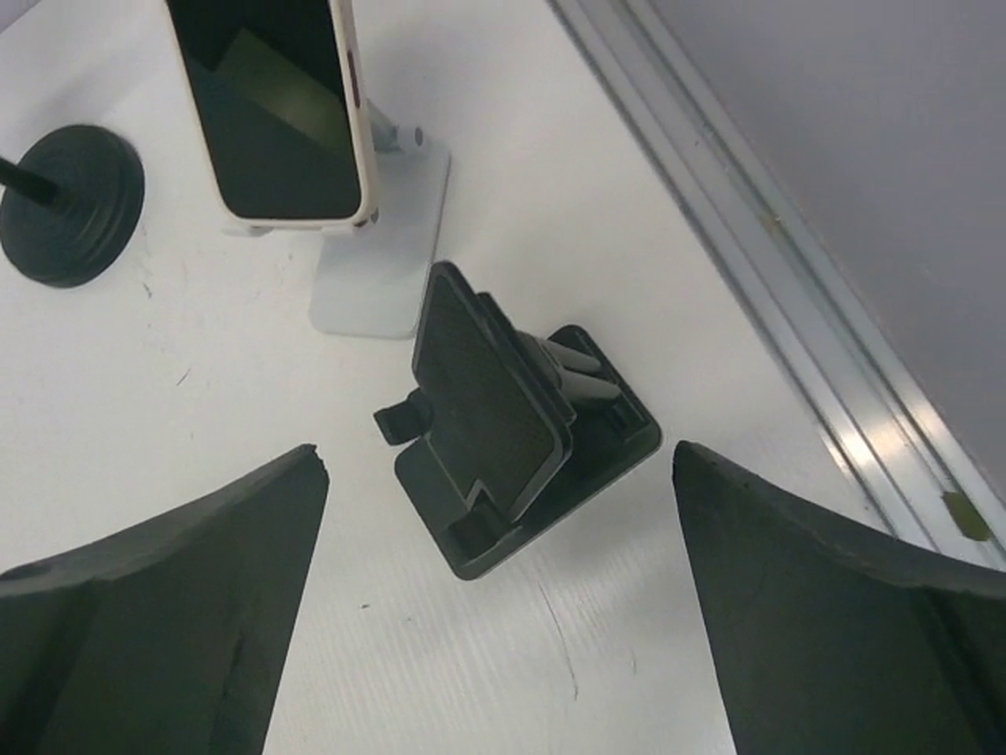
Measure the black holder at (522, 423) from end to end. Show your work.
Real span ~ 11.2 cm
Edges: (395, 465), (585, 330)
Span in the image = sqrt((585 - 395)**2 + (465 - 330)**2) = 233 px
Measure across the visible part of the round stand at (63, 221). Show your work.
Real span ~ 10.8 cm
Edges: (35, 279), (108, 132)
Span in the image = sqrt((108 - 35)**2 + (279 - 132)**2) = 164 px
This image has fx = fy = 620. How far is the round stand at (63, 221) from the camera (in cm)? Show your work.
Distance = focal length * real span / span in the image = 620 * 10.8 / 164 = 40.8 cm
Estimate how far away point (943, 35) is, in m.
0.169
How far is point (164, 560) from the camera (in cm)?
8.1
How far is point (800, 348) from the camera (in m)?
0.282
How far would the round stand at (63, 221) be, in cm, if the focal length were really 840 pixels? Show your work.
Distance = focal length * real span / span in the image = 840 * 10.8 / 164 = 55.3 cm
